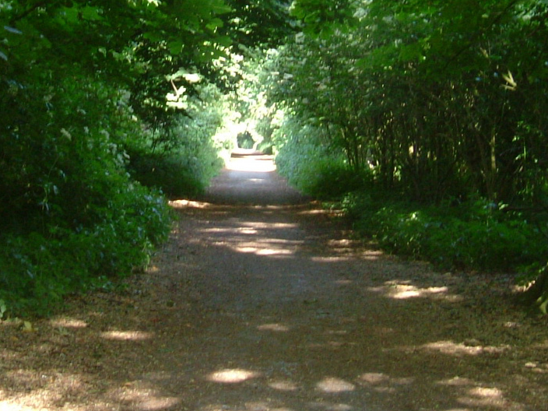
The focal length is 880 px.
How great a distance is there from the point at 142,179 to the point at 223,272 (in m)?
12.3

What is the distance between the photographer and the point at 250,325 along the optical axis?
9.00 metres

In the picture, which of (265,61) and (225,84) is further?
(265,61)

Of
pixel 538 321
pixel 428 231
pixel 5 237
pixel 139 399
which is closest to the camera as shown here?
pixel 139 399

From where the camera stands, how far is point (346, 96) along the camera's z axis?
18.7 meters

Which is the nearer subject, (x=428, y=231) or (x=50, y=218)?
(x=50, y=218)

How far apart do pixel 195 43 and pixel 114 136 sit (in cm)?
636

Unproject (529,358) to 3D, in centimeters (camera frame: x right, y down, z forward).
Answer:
(212, 126, 750)

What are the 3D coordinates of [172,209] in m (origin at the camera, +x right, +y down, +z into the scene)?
(-2.42, 0.08, 20.88)

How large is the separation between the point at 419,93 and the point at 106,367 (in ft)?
35.5

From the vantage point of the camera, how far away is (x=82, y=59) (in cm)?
797

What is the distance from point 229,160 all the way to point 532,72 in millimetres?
43562

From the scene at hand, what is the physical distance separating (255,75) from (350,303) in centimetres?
2199

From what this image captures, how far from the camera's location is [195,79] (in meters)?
19.6

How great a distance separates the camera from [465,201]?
16.5 meters

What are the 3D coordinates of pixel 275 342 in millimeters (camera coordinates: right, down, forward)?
(13, 1265, 8231)

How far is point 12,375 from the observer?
6.77 meters

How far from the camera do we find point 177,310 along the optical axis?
976cm

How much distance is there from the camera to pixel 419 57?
14.9 meters

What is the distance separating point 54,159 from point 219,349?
13.0ft

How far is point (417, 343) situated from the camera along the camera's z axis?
8199mm

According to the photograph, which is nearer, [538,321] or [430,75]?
[538,321]

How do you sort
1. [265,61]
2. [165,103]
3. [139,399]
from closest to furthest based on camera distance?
1. [139,399]
2. [165,103]
3. [265,61]
